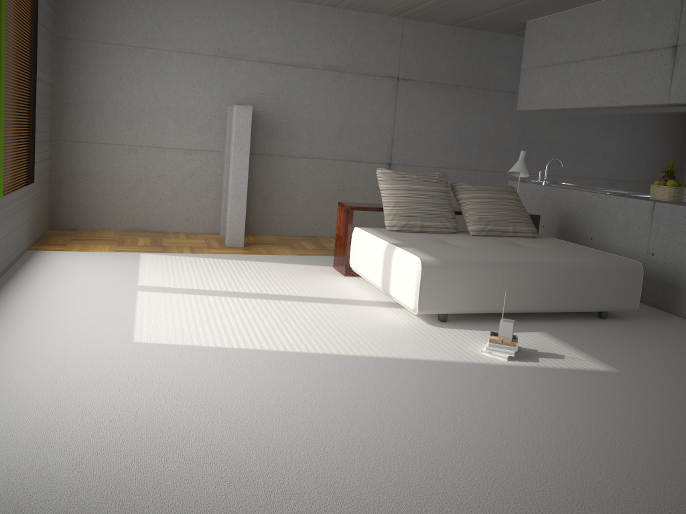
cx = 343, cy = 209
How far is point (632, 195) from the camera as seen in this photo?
660 centimetres

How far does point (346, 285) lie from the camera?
561cm

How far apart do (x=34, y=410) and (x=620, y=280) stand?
4.45 metres

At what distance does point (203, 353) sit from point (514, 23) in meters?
6.50

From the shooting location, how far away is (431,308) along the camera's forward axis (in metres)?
4.52

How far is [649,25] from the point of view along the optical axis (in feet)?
19.5

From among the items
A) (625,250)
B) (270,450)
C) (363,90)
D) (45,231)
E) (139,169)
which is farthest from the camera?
(363,90)

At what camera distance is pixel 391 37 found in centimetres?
831

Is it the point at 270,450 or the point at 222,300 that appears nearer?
the point at 270,450

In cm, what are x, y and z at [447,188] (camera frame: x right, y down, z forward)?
(108, -22, 611)

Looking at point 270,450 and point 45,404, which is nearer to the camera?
point 270,450

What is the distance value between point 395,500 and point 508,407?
1.14 meters

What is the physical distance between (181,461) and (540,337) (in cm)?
298

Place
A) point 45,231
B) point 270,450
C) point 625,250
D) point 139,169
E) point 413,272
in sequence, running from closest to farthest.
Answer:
point 270,450
point 413,272
point 625,250
point 45,231
point 139,169

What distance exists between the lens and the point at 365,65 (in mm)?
8254

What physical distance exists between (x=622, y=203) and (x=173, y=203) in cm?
534

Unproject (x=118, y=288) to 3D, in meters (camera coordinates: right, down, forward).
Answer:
(-1.84, 0.65, 4.86)

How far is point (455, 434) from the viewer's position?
2.82 meters

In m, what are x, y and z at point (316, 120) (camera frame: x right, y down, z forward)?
(-0.36, -1.23, 8.14)

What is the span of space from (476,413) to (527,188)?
203 inches

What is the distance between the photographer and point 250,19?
770cm

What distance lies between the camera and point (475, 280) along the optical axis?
4.60 m
